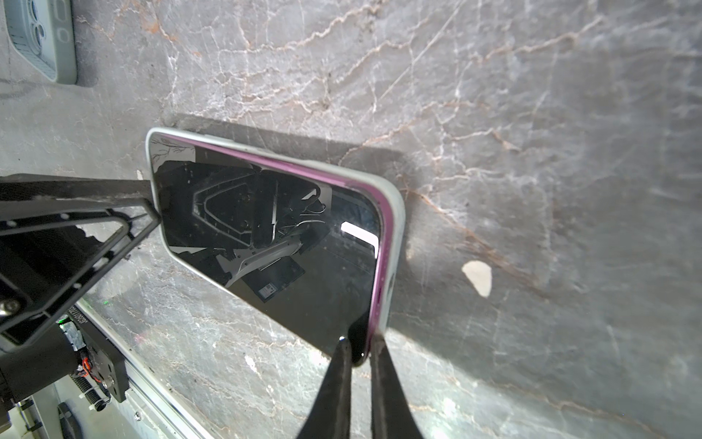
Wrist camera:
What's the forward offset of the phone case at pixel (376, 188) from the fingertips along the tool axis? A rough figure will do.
19 mm
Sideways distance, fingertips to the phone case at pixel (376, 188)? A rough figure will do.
Right 7 mm
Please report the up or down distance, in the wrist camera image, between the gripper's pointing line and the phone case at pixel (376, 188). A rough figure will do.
Up 55 mm
